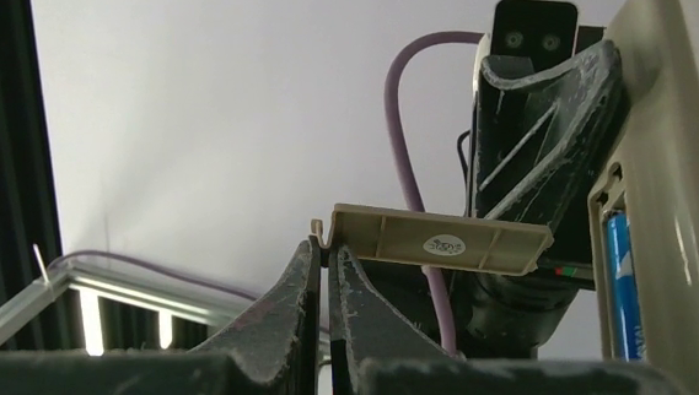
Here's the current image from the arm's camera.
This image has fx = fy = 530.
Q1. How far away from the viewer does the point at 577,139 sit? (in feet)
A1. approx. 0.5ft

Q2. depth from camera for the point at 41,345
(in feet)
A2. approx. 8.3ft

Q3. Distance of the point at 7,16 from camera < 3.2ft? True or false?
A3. false

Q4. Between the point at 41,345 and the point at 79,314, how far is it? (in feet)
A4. approx. 0.9ft

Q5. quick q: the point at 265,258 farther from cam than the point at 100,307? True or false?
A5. false

